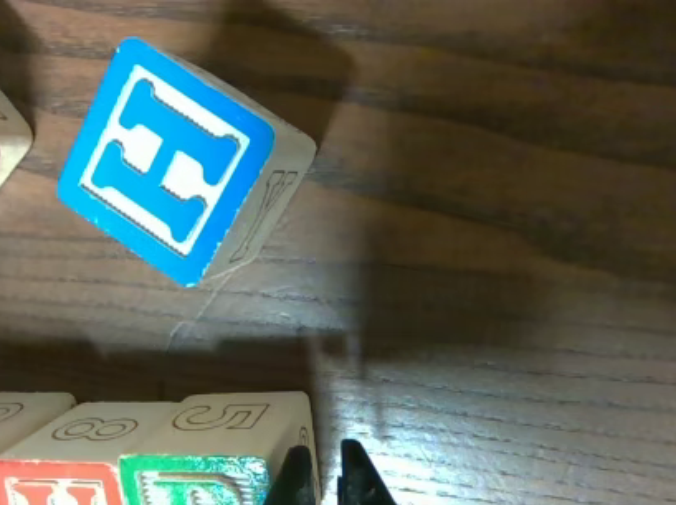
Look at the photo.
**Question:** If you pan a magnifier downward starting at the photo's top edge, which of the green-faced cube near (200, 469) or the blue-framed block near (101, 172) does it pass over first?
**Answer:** the blue-framed block

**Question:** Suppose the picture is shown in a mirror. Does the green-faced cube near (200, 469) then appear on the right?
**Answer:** yes

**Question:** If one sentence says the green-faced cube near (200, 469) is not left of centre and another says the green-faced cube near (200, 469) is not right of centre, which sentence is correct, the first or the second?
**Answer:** the second

